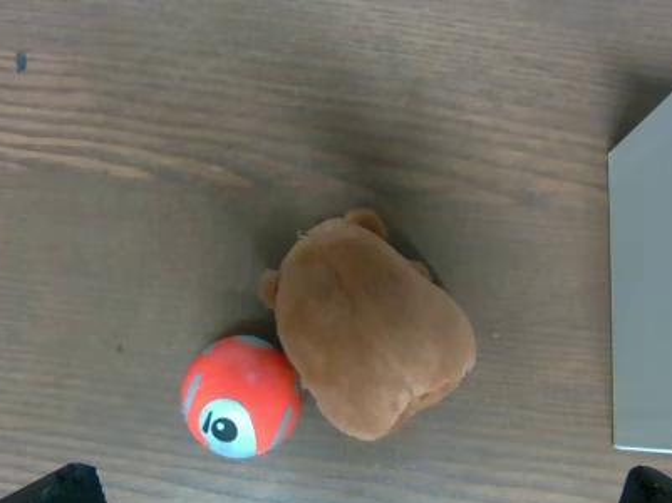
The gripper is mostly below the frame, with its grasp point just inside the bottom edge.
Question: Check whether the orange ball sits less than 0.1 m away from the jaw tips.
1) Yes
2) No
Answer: 2) No

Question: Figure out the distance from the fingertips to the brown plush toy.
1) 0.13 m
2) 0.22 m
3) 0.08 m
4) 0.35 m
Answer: 1) 0.13 m

